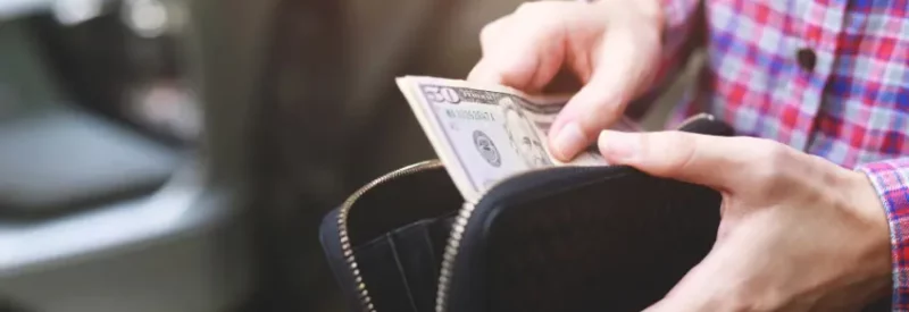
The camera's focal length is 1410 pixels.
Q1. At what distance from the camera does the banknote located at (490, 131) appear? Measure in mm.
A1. 613

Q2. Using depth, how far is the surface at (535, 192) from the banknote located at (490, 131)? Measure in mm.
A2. 71

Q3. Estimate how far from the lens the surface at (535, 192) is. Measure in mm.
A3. 548

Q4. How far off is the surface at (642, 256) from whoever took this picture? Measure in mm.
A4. 600

